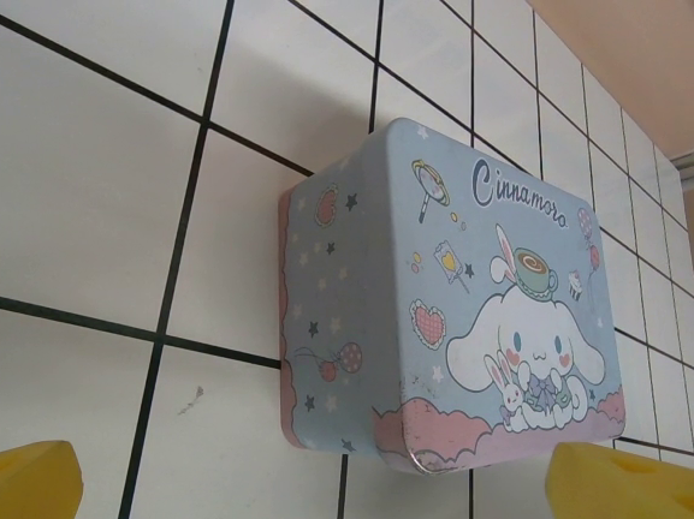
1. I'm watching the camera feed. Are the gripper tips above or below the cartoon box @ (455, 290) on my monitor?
below
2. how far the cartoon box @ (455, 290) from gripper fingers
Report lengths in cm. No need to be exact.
11
